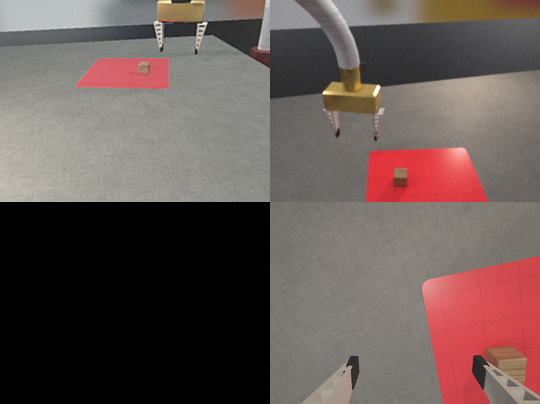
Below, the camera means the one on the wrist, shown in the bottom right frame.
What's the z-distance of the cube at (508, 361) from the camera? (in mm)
227
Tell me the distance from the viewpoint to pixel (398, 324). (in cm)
24.7
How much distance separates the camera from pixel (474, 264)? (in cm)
23.3
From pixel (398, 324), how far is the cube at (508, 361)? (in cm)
13.6
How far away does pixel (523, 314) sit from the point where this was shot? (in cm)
25.0
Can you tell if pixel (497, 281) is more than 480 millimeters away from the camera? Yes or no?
No.
